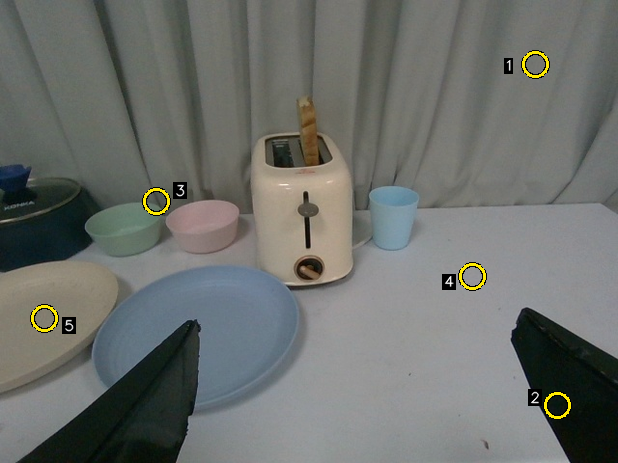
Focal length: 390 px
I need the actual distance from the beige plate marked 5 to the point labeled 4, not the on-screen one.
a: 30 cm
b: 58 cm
b

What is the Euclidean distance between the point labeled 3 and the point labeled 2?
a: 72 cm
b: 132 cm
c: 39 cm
a

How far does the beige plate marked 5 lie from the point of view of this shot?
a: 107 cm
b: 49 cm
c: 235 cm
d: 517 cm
b

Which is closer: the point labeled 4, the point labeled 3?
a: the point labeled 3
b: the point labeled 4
b

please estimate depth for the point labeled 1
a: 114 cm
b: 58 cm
b

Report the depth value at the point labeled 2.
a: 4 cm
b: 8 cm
b

